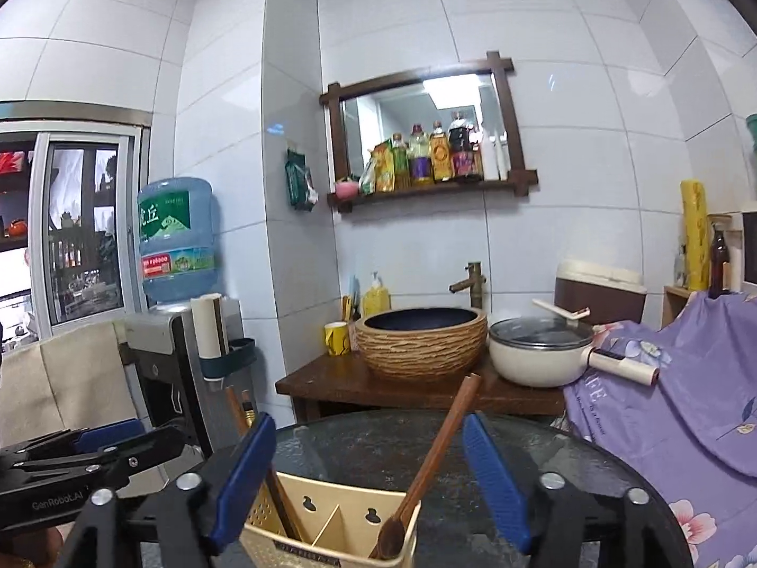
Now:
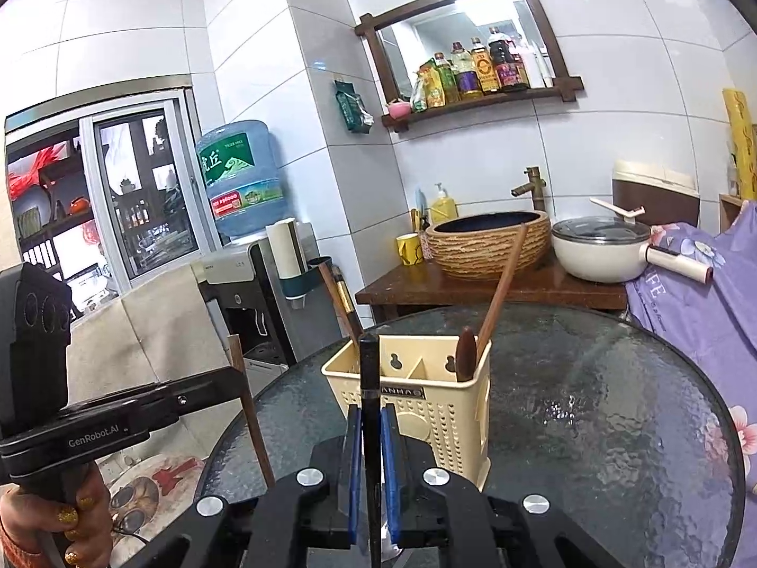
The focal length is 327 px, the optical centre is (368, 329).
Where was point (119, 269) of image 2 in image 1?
[42, 312]
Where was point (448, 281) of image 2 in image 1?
[374, 380]
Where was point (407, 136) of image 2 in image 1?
[349, 218]
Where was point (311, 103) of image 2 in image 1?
[258, 171]
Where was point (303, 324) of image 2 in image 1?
[220, 407]
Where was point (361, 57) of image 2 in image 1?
[319, 128]
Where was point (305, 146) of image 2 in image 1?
[245, 216]
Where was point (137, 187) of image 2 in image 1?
[76, 224]
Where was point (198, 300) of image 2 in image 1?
[116, 363]
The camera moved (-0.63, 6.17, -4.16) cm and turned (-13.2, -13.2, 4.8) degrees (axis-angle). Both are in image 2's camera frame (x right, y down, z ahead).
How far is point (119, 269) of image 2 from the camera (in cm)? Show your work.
Same point in image 1: (42, 312)
Lens distortion: too large to triangulate
Estimated depth ≈ 86.1 cm
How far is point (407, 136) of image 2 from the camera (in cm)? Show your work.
Same point in image 1: (349, 218)
Lens distortion: too large to triangulate
Estimated depth ≈ 113.7 cm
